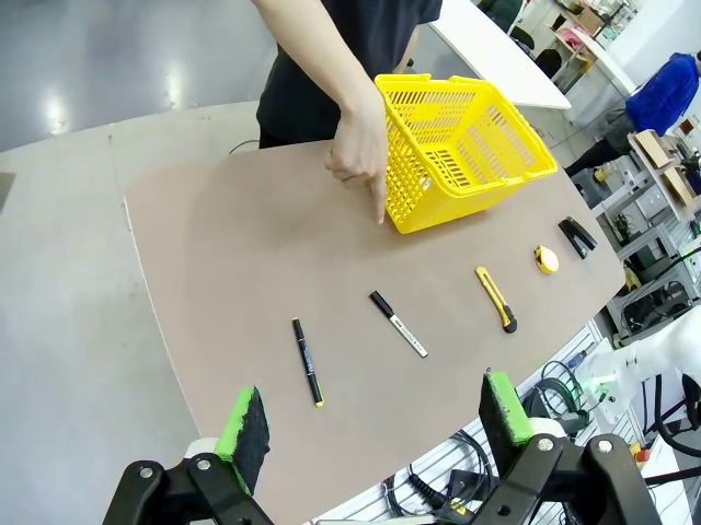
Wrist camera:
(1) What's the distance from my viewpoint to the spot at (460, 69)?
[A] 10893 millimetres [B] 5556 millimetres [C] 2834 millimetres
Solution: C
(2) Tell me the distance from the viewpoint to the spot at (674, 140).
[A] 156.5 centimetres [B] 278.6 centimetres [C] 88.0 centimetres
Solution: B
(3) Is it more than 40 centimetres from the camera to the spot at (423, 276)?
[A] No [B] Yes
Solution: B
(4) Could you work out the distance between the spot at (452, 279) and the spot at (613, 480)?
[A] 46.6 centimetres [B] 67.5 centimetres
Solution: B
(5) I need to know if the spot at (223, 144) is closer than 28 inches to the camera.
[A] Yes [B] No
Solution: B
